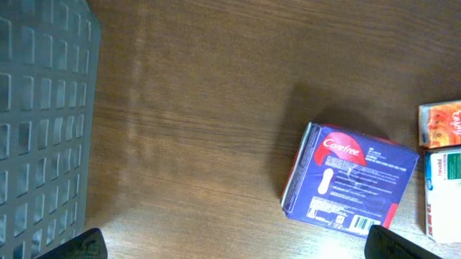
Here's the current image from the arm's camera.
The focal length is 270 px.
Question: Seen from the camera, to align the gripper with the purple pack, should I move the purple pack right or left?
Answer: left

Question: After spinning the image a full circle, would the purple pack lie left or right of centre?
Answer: right

